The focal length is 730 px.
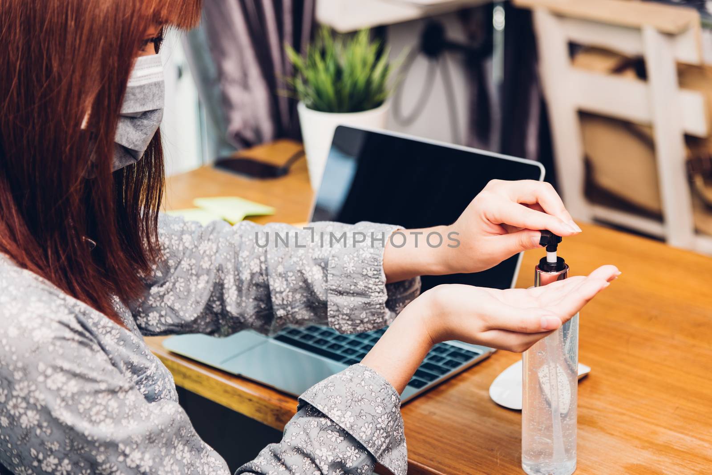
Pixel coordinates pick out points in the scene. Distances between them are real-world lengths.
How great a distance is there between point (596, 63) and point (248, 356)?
0.82 metres

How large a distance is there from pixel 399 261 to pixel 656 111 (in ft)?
2.21

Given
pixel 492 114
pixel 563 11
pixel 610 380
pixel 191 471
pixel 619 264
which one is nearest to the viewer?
pixel 191 471

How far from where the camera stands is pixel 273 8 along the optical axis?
1.60 metres

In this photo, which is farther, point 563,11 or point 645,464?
point 563,11

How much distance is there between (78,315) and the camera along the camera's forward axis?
1.95 feet

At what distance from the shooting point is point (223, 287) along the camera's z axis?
86 cm

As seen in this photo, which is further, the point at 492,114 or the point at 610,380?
the point at 492,114

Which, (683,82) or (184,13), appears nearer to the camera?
(184,13)

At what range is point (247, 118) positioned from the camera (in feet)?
5.31

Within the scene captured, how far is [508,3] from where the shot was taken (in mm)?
1396

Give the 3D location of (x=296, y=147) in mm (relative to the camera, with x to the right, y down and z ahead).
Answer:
(-132, -201, 1621)

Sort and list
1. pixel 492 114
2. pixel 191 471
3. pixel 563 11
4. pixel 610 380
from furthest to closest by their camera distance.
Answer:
pixel 492 114 → pixel 563 11 → pixel 610 380 → pixel 191 471

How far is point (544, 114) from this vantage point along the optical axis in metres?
1.42

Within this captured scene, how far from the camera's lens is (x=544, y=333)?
0.59 meters

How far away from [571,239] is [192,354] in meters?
0.62

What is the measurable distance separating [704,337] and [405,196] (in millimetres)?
418

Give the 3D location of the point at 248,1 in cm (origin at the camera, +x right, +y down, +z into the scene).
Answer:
(-23, -50, 156)

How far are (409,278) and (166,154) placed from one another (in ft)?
3.73

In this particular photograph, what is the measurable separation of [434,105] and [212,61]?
1.60ft

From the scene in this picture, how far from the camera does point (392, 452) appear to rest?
0.65 meters

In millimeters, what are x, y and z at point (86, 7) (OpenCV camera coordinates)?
(-208, -178, 564)

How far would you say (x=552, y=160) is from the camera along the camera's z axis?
145cm
